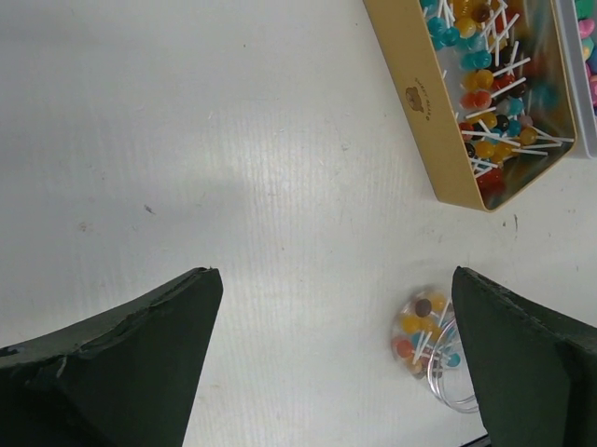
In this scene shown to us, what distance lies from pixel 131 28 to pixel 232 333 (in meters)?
0.194

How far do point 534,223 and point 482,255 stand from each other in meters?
0.072

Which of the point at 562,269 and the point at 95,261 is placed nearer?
the point at 95,261

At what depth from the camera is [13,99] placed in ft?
0.704

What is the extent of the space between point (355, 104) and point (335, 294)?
0.140 m

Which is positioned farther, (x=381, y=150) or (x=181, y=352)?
(x=381, y=150)

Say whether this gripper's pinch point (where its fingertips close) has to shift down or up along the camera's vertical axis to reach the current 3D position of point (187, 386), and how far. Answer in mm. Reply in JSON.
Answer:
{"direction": "down", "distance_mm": 29}

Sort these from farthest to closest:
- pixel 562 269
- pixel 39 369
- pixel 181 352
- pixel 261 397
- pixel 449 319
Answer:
1. pixel 562 269
2. pixel 449 319
3. pixel 261 397
4. pixel 181 352
5. pixel 39 369

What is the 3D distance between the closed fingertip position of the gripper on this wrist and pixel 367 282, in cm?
17.4

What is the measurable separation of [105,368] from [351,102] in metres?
0.241

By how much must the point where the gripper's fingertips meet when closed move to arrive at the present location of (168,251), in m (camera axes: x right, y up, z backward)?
(-0.092, 0.002, -0.107)

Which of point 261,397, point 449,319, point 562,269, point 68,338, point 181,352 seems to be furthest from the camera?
point 562,269

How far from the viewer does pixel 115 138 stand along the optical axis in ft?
0.767

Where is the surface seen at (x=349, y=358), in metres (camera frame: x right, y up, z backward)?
(0.041, -0.109, -0.323)

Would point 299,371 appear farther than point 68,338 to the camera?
Yes

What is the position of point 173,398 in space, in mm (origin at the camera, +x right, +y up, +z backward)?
(-34, -48, -114)

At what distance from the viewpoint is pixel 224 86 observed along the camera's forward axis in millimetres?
250

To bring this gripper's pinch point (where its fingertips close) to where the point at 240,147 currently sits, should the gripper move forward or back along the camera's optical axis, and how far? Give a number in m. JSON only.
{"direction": "forward", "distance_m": 0.111}

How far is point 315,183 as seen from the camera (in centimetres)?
28.4

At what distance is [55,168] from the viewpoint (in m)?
0.226

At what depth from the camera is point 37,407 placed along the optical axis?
65 millimetres

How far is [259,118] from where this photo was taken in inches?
10.27

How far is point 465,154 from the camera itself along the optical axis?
0.265 meters

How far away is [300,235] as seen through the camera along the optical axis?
28.7 cm

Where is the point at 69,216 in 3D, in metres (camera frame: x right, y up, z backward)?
(-0.124, 0.004, -0.233)

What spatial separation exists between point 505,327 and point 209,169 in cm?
20.0

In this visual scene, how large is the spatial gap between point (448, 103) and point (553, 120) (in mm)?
138
